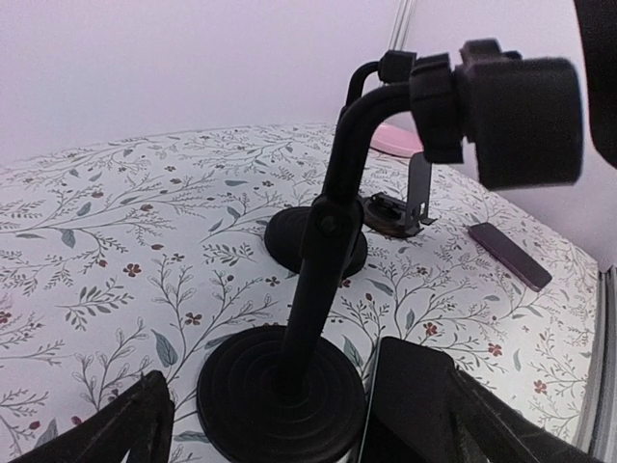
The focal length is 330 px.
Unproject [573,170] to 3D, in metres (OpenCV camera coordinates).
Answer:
(0.052, -0.011, 0.049)

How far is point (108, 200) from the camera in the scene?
0.342 metres

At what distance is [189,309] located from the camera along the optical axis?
0.247 metres

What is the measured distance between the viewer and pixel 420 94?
77mm

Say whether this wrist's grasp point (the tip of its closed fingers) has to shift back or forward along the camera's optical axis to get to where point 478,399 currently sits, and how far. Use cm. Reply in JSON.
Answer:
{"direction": "back", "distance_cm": 2.3}

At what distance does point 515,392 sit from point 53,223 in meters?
0.488

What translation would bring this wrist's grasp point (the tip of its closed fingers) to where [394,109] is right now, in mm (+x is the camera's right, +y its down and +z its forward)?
(27, -88, 2)

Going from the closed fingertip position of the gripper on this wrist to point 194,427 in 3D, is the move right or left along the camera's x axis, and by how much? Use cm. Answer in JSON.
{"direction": "left", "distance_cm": 6.8}

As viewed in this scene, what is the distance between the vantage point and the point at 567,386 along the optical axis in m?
0.233

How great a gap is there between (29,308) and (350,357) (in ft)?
0.873

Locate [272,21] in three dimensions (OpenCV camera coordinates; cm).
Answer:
(-6.4, -39.6, 54.9)

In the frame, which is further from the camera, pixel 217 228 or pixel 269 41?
pixel 269 41

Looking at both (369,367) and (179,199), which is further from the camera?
(179,199)

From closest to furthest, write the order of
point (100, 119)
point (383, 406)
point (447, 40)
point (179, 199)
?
point (383, 406), point (179, 199), point (100, 119), point (447, 40)

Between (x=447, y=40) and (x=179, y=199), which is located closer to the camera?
(x=179, y=199)

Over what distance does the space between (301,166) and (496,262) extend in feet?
1.099

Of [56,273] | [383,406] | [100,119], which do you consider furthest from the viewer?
[100,119]

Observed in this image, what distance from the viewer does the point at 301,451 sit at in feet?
0.534

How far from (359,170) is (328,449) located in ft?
0.536

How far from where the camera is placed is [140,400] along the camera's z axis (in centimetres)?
7.3

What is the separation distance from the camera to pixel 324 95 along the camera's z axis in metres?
0.743

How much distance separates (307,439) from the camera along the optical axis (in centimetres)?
17.1

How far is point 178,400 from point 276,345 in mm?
79

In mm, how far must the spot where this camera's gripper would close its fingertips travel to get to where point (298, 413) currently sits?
113

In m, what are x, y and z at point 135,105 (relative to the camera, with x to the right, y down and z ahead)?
(-0.285, -0.203, 0.476)

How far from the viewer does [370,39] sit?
73.1 centimetres

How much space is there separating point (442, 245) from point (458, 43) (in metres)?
0.569
